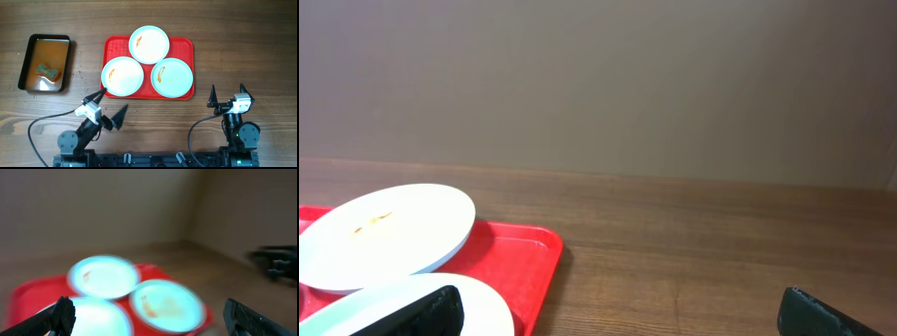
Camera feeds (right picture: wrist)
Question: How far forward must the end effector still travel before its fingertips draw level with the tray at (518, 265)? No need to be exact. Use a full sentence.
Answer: Counting only the direction the gripper points, the tray at (518, 265) is ahead of the jaw tips by 9 in.

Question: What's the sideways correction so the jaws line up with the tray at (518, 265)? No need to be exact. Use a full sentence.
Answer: The lateral move that lines the hand up with the tray at (518, 265) is 5 in to the left.

